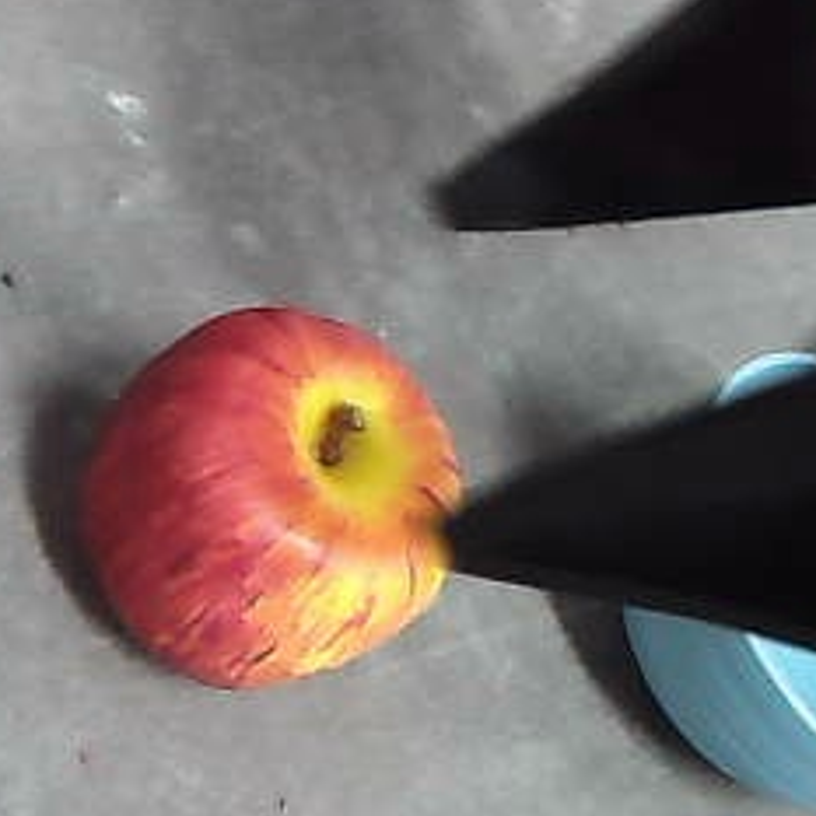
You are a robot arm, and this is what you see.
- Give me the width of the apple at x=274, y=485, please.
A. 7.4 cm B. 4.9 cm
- A
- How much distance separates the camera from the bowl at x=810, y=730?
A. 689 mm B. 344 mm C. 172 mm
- B
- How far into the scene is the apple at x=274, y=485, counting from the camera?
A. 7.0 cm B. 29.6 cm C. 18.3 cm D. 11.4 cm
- B
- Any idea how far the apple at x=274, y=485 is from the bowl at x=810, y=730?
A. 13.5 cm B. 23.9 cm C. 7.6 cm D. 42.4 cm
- A
